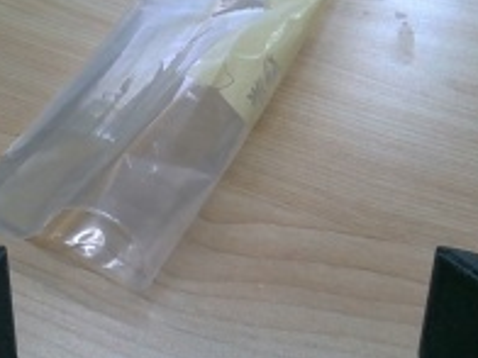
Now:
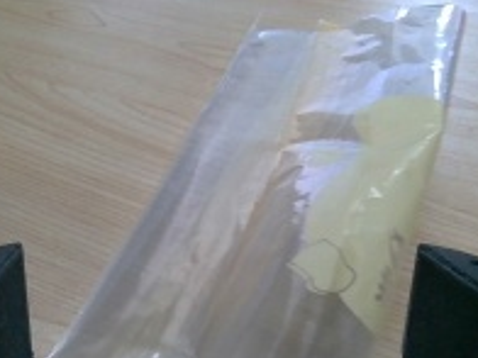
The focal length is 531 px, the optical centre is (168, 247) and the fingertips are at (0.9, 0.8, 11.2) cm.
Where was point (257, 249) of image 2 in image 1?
[170, 79]
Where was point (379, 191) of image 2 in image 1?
[266, 35]
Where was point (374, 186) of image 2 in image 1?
[263, 32]
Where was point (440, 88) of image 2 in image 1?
out of view
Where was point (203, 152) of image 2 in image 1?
[141, 23]
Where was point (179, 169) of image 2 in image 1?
[121, 34]
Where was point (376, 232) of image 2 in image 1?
[256, 58]
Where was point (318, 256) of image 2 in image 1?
[206, 68]
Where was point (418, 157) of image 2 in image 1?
[302, 14]
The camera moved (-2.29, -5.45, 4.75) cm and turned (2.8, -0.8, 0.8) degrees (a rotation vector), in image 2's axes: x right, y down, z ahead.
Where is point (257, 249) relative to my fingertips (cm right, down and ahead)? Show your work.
Match in image 1: (170, 79)
Lens distortion: small
With the camera's turn undone = (170, 79) rotated by (-2.8, 0.8, -0.8) degrees = (175, 107)
Shift in y = 107 - 249 = -142 px
Pixels from centre = 107 - 247 = -140 px
Depth = (focal length · move down - pixels from centre · move ahead) / shift = (531 · (-5.45) - (-140) · 4.75) / (-142) = (-2893.95 - (-665)) / (-142) = -2228.95 / (-142) = 15.7 cm
Right of the camera = (x - centre x) · depth / focal length = (257 - 168) · 15.7 / 531 = 2.6 cm
Down from the camera = (y - centre y) · depth / focal length = (249 - 247) · 15.7 / 531 = 0.1 cm
Offset = (right, down, depth) - fingertips = (2.6, 0.1, 15.7) - (0.9, 0.8, 11.2) = (1.7, -0.7, 4.5) cm
If I closed now, would that point be between the fingertips? no
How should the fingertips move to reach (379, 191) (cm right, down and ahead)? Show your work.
Match in image 1: (266, 35)
Lens distortion: small
With the camera's turn undone = (266, 35) rotated by (-2.8, 0.8, -0.8) degrees = (269, 63)
Shift in y = 63 - 191 = -128 px
Pixels from centre = 63 - 247 = -184 px
Depth = (focal length · move down - pixels from centre · move ahead) / shift = (531 · (-5.45) - (-184) · 4.75) / (-128) = (-2893.95 - (-874)) / (-128) = -2019.95 / (-128) = 15.8 cm
Right of the camera = (x - centre x) · depth / focal length = (379 - 168) · 15.8 / 531 = 6.3 cm
Down from the camera = (y - centre y) · depth / focal length = (191 - 247) · 15.8 / 531 = -1.7 cm
Offset = (right, down, depth) - fingertips = (6.3, -1.7, 15.8) - (0.9, 0.8, 11.2) = (5.4, -2.5, 4.6) cm
If I closed now, would that point be between the fingertips? no
